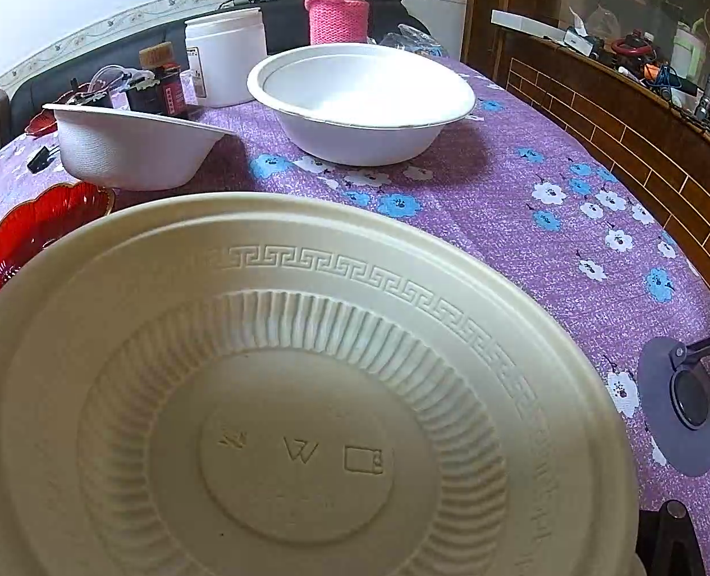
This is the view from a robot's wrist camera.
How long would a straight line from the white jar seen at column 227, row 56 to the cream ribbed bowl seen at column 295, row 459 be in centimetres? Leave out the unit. 36
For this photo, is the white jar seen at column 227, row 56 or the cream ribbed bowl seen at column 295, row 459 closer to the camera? cream ribbed bowl
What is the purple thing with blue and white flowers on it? A tablecloth
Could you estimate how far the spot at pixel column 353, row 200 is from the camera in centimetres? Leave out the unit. 20
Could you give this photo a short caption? Disposable-looking bowls and a beige embossed lid or dish on a purple floral tablecloth.
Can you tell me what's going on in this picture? A beige round piece with a ribbed ring and a Greek key border is seen up close over a table with a purple floral cloth, with white bowls, a red dish, a white tub and other items around it.
